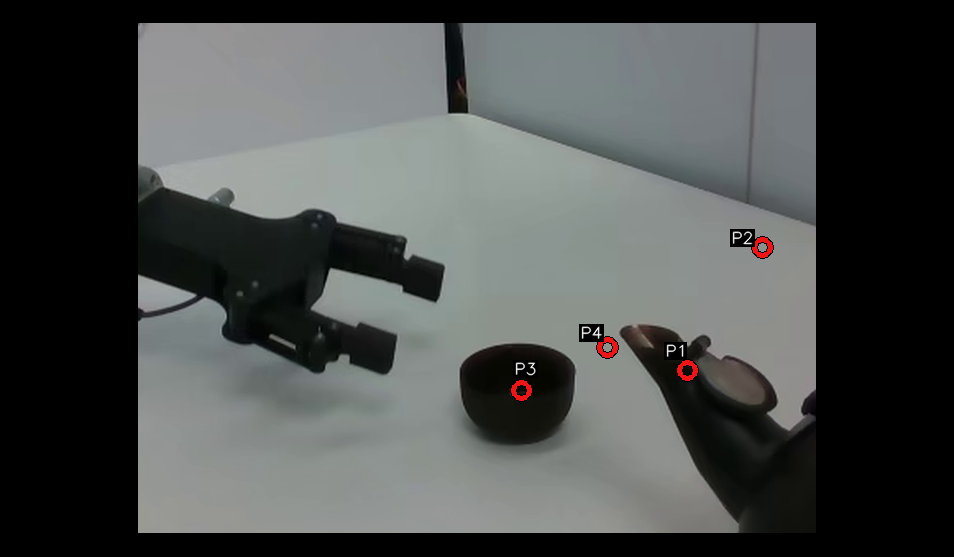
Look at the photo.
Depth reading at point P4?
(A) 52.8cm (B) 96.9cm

A

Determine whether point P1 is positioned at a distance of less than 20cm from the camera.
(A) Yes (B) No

B

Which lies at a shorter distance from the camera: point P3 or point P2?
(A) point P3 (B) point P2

A

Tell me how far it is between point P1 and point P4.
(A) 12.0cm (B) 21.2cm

B

